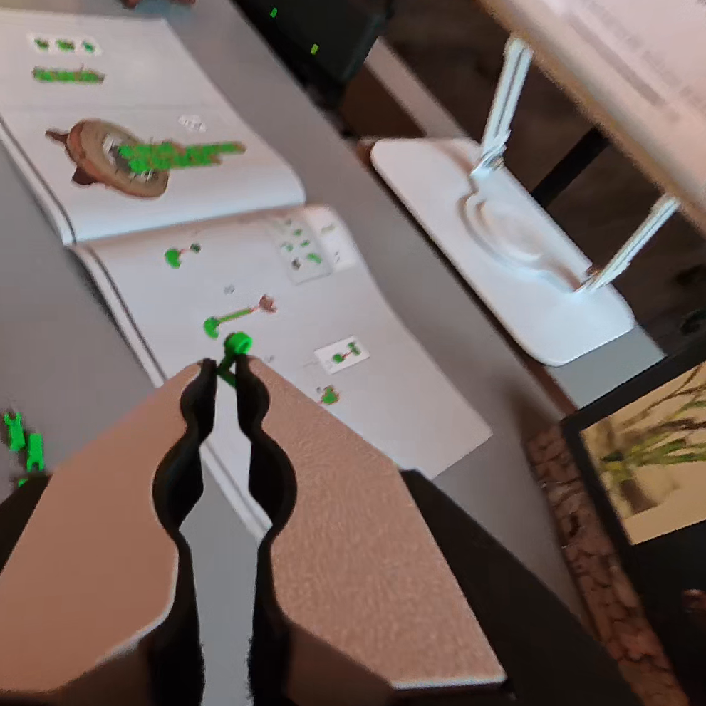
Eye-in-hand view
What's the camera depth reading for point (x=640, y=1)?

Around 365mm.

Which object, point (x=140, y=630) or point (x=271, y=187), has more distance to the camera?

Point (x=271, y=187).

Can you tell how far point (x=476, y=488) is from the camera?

Around 326mm.

